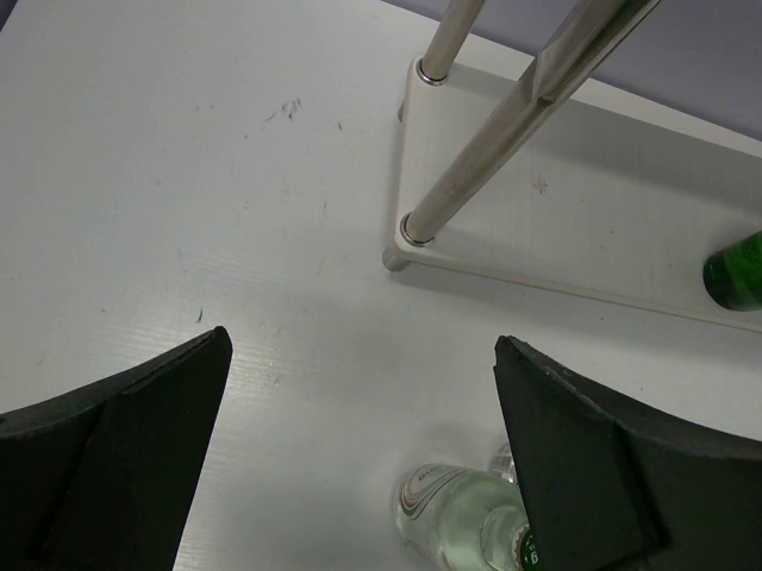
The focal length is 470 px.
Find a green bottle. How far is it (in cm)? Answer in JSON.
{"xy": [737, 271], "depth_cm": 40.5}
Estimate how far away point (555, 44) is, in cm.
19.1
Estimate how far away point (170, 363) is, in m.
0.113
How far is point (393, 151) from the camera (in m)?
0.455
